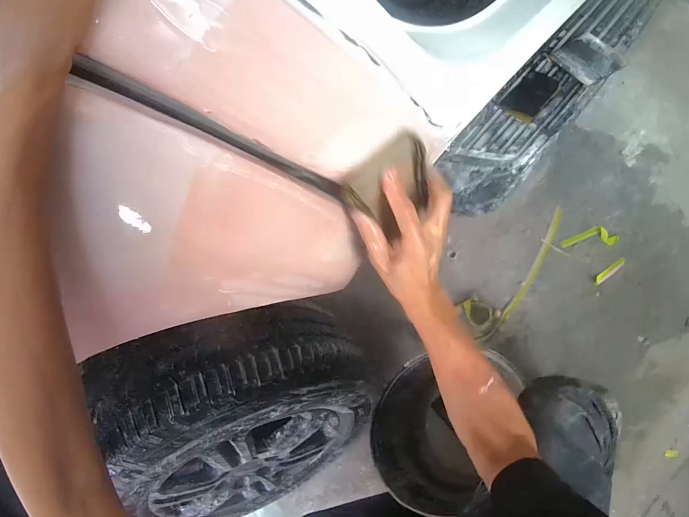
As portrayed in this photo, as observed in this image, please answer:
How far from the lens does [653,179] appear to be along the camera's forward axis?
630mm

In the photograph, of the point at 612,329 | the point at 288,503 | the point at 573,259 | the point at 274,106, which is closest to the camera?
the point at 274,106

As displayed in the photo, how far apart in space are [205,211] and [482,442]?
14.55 inches

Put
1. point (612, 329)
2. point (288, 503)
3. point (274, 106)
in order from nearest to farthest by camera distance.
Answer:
point (274, 106) → point (612, 329) → point (288, 503)

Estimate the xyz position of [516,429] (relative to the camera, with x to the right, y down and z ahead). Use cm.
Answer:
(19.4, 19.3, 32.7)

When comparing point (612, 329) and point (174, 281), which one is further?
point (612, 329)

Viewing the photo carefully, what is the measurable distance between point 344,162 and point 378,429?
47.1 cm

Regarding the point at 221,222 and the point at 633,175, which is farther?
the point at 633,175

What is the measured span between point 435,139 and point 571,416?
1.256 feet

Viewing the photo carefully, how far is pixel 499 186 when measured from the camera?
50.9cm

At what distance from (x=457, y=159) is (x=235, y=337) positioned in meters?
0.45

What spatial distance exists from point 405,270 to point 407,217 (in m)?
0.06

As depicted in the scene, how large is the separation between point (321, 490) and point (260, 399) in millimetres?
682

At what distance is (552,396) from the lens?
0.35 meters

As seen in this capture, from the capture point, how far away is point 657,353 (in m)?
0.53

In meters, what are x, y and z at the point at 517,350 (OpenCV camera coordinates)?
(0.407, 0.212, 0.731)

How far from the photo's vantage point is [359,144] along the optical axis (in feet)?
0.98

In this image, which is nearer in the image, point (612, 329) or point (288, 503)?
point (612, 329)

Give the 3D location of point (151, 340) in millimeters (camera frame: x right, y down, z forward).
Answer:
(-280, 111, 438)

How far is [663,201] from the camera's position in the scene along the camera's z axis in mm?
605

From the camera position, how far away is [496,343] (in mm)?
762

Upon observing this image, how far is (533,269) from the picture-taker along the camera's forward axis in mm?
772

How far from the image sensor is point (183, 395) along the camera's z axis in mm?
400
